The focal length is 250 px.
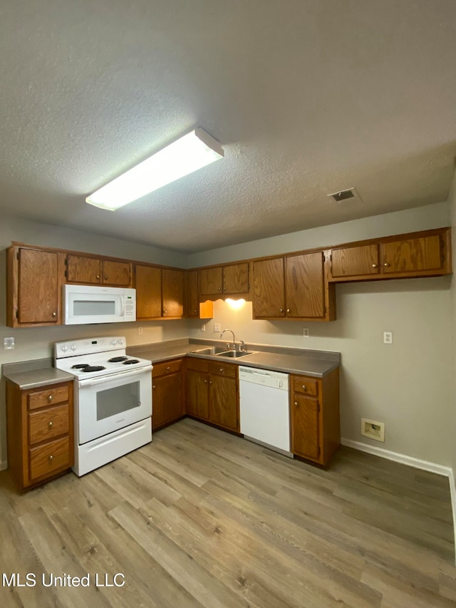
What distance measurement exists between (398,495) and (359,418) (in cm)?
72

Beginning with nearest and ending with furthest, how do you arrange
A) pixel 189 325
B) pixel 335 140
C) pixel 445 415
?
pixel 335 140, pixel 445 415, pixel 189 325

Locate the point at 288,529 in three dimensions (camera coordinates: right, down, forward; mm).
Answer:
(415, 1552, 1755)

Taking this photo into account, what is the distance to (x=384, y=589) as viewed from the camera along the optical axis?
4.53ft

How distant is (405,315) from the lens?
2424 millimetres

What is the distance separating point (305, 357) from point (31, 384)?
269cm

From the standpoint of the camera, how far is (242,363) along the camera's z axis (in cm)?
287

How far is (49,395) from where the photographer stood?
222 cm

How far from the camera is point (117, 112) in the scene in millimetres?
1181

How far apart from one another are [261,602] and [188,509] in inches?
30.1

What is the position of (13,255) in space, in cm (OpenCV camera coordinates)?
(-192, -43, 228)

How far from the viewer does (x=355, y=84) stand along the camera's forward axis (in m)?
1.04

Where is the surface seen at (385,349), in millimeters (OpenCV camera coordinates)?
(1564, 454, 2535)

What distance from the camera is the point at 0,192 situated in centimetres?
196

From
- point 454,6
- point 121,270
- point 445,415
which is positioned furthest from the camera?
point 121,270

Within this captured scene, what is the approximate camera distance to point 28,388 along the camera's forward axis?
82.4 inches

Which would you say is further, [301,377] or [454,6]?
[301,377]

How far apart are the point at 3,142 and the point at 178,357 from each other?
263cm

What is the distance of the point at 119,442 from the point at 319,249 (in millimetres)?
2840

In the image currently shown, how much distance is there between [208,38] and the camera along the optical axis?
0.86m

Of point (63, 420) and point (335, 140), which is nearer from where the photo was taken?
point (335, 140)

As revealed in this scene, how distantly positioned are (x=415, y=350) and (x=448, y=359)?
0.78 feet

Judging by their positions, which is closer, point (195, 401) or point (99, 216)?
point (99, 216)
